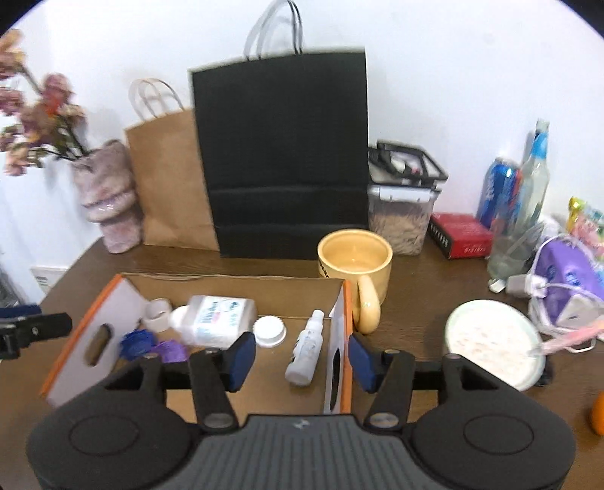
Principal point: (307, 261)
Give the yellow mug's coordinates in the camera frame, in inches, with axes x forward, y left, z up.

[15.5, -3.0, 0.4]

